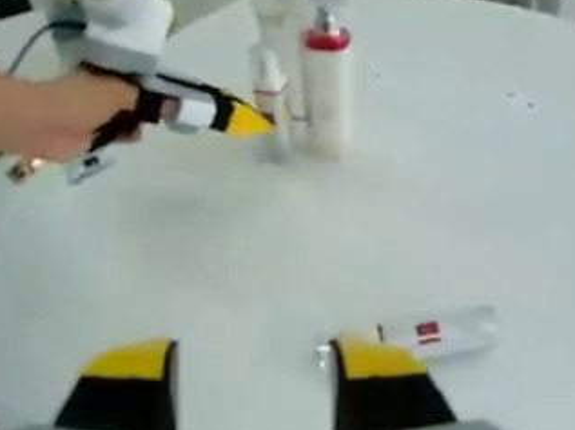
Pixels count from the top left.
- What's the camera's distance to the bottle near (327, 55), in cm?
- 31.8 centimeters or so.
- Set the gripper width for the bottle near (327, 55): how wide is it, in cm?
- That'd be about 4.4 centimeters.
